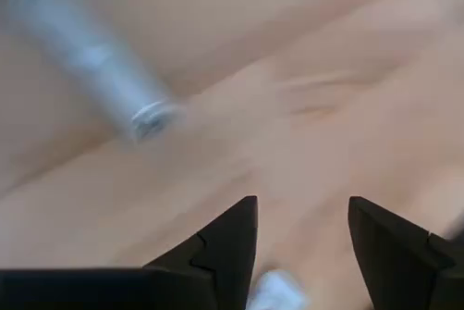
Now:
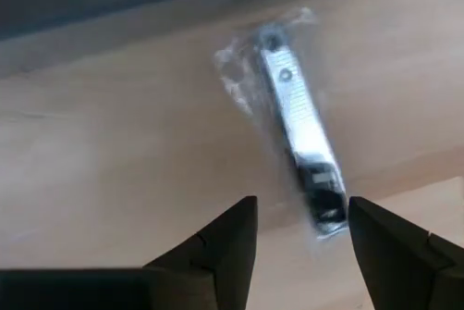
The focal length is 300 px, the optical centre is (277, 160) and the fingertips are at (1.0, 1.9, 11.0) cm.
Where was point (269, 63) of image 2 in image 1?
out of view
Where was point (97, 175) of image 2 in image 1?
out of view
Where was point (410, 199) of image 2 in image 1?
[230, 86]
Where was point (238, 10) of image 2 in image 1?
out of view
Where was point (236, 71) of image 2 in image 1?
out of view
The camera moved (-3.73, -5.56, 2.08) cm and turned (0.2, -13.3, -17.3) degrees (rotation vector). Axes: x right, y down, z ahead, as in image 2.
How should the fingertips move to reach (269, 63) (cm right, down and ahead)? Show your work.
Same point in image 1: out of view, so can't triangulate
Depth ≈ 10.2 cm
Right of the camera = (x - centre x) · depth / focal length = (269 - 277) · 10.2 / 300 = -0.3 cm
Down from the camera = (y - centre y) · depth / focal length = (63 - 160) · 10.2 / 300 = -3.3 cm
From the fingertips = (right, down, depth) - fingertips = (-0.3, -3.3, 10.2) - (1.0, 1.9, 11.0) = (-1.3, -5.2, -0.8) cm
Between the fingers? no
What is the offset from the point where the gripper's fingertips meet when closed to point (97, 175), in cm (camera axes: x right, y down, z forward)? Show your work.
Same point in image 1: out of view, so can't triangulate
Depth ≈ 10.9 cm
Right of the camera = (x - centre x) · depth / focal length = (97 - 277) · 10.9 / 300 = -6.5 cm
Down from the camera = (y - centre y) · depth / focal length = (175 - 160) · 10.9 / 300 = 0.5 cm
From the fingertips = (right, down, depth) - fingertips = (-6.5, 0.5, 10.9) - (1.0, 1.9, 11.0) = (-7.5, -1.4, -0.1) cm
Between the fingers? no
